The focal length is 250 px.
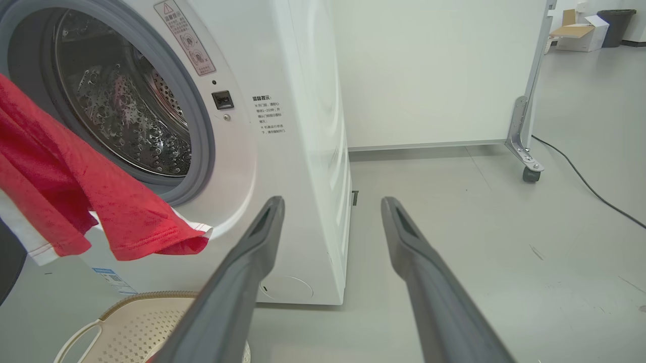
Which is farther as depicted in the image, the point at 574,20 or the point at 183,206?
the point at 574,20

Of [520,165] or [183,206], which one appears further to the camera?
[520,165]

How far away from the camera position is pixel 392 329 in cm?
48.2

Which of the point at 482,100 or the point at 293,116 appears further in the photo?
the point at 482,100

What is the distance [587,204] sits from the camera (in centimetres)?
64.4

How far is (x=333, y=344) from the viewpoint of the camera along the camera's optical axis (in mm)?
478

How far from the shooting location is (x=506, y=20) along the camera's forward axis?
2.112 feet

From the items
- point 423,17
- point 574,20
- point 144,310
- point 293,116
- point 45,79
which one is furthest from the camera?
point 574,20

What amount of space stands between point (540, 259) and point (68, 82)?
1.000 m

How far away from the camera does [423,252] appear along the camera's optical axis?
0.261 feet

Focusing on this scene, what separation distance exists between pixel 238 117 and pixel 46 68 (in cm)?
33.6

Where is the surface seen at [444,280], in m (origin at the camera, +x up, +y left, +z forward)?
(-0.023, -0.035, 0.069)

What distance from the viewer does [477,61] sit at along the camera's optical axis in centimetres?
71.8

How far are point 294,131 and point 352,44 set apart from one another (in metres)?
0.609

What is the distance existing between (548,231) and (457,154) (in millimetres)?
437

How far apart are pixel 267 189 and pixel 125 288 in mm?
523

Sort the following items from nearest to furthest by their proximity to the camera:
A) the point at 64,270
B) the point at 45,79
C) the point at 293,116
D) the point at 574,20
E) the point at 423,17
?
the point at 293,116 → the point at 45,79 → the point at 423,17 → the point at 64,270 → the point at 574,20

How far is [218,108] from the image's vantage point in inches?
11.81

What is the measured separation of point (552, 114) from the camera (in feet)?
3.590

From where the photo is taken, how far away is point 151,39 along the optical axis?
265mm

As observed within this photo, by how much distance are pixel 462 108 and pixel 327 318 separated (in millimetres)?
768

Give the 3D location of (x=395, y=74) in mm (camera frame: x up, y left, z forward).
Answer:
(388, -238, 772)

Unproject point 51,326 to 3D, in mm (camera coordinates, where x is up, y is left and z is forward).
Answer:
(-334, 690, 595)
